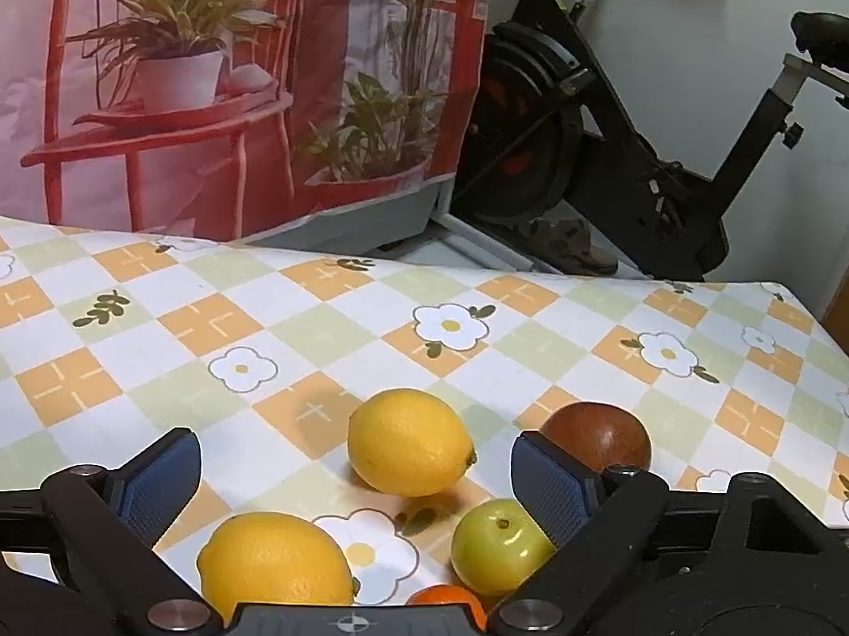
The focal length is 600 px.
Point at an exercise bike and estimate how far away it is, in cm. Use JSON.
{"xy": [532, 153], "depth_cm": 134.3}
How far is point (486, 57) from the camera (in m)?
1.31
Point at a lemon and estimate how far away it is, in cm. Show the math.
Location: (408, 444)
Edge pixels: (375, 395), (439, 491)
Span in the image = √((439 - 375)² + (491 - 395)²) = 115 px
Real span ≈ 6.3 cm
Depth = focal length · real span / span in the image = 600 · 6.3 / 115 = 32.9 cm
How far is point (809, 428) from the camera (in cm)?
40.7
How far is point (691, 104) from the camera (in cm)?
124.1
